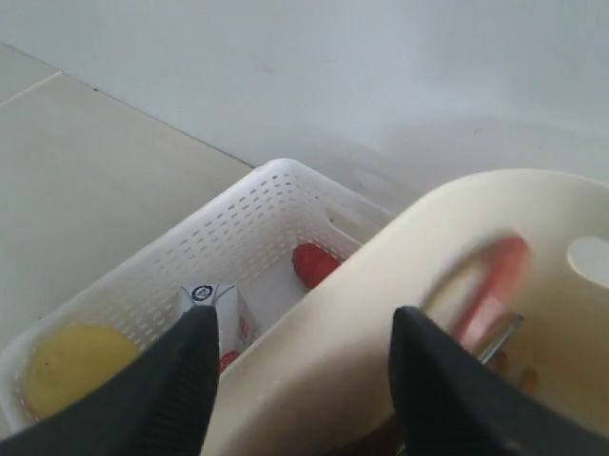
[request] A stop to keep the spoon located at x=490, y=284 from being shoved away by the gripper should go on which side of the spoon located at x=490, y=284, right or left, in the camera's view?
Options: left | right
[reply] right
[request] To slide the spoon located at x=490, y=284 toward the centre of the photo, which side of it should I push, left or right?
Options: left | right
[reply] right
